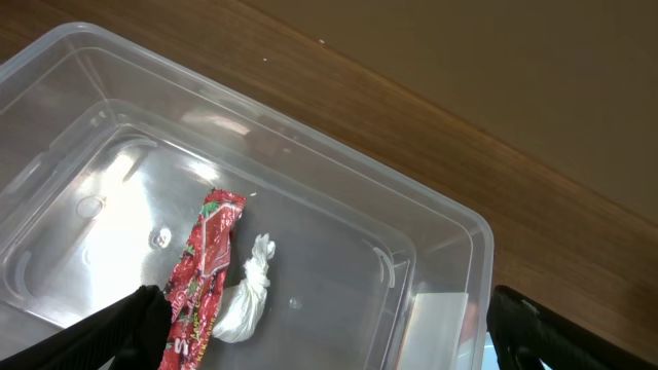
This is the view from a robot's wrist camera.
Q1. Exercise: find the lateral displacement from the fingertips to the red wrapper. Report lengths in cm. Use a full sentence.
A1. Taken left-right from the claw, the red wrapper is located 9.7 centimeters left.

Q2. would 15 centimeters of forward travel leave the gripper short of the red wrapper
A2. no

